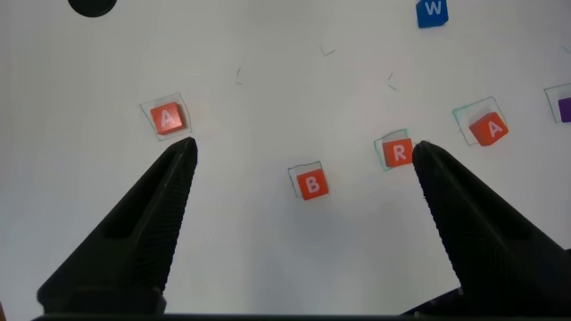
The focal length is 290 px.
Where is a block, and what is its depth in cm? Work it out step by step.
Position in the image: (488, 128)
Edge pixels: (481, 117), (496, 140)
Span in pixels = √((496 − 481)² + (140 − 117)²) = 27 px
Actual span ≈ 3.2 cm
Distance = focal length × actual span / span in pixels = 290 × 3.2 / 27 = 34.4 cm
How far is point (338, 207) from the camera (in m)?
0.344
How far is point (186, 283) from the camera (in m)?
0.334
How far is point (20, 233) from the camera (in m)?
0.328
